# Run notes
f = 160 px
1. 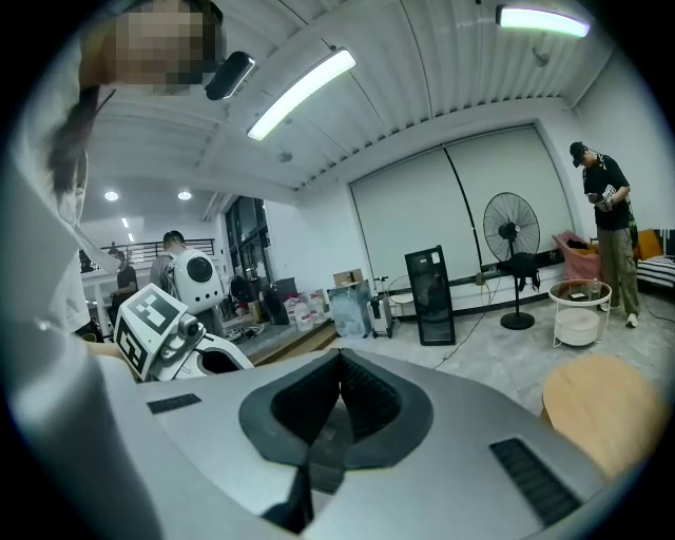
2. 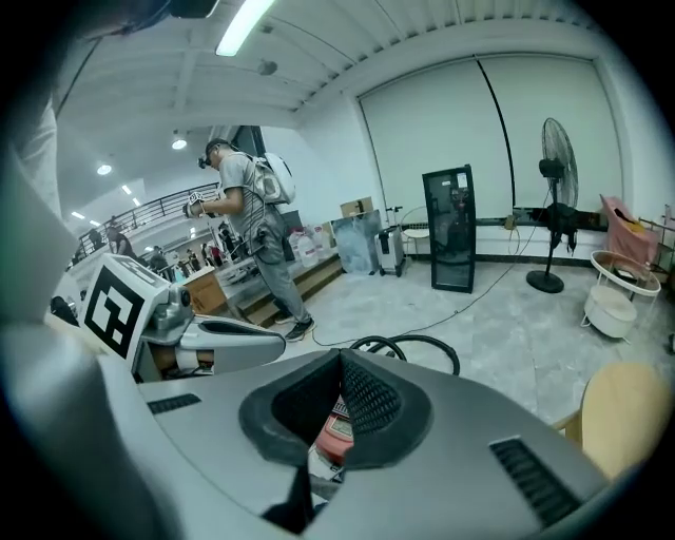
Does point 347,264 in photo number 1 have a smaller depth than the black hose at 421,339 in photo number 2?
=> No
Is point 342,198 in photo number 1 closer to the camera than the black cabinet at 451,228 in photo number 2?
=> No
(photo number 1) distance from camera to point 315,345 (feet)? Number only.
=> 7.1
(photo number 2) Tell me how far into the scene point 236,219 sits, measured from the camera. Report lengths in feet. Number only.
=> 3.3
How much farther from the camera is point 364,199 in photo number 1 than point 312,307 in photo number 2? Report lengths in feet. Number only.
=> 3.5
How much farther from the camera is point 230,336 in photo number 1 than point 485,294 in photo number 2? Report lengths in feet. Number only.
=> 3.9
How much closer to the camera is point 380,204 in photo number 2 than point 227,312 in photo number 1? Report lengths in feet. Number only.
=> 9.2
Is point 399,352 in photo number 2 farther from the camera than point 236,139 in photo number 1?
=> No
